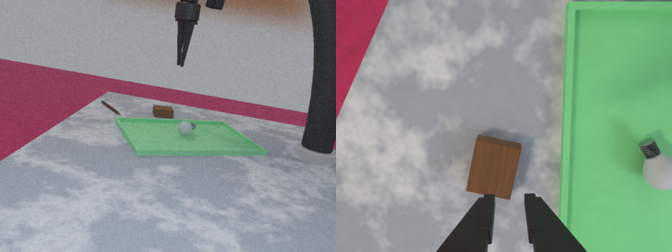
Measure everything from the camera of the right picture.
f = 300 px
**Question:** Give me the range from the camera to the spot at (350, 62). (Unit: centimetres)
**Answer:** 110.7 cm

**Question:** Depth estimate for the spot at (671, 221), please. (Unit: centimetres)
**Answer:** 28.9 cm

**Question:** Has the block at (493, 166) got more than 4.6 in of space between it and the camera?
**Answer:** yes

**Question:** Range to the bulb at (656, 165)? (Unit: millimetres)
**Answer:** 254 mm

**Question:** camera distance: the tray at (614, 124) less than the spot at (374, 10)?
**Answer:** yes

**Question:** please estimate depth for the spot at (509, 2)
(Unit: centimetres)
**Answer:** 25.9 cm

